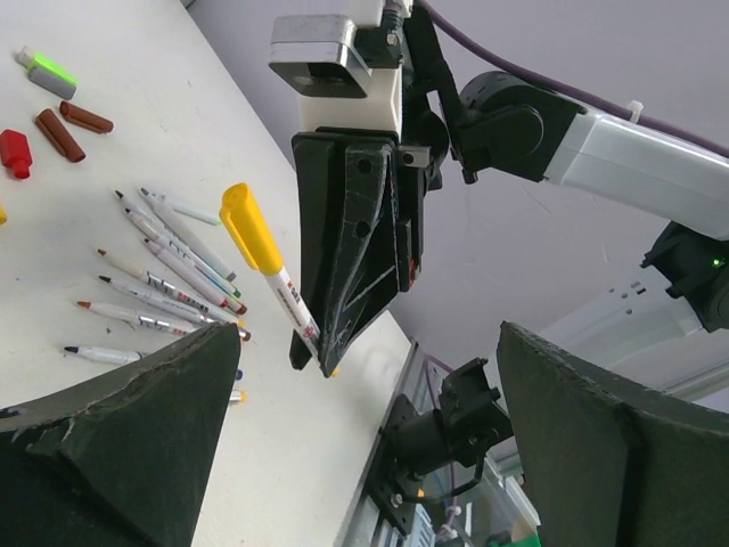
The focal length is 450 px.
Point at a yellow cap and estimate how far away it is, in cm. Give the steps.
Pixel: (242, 217)
Opposite edges: (234, 239), (266, 224)
Apparent size = sqrt((266 - 234)^2 + (239 - 224)^2) = 35 px
Actual size ≈ 1.3 cm
Distance from the camera = focal length * actual size / apparent size = 450 * 1.3 / 35 = 16.7 cm
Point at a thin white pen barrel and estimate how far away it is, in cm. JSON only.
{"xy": [281, 285], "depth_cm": 19.4}
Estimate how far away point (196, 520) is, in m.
0.12
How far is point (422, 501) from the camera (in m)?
0.49
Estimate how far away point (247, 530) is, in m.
0.29
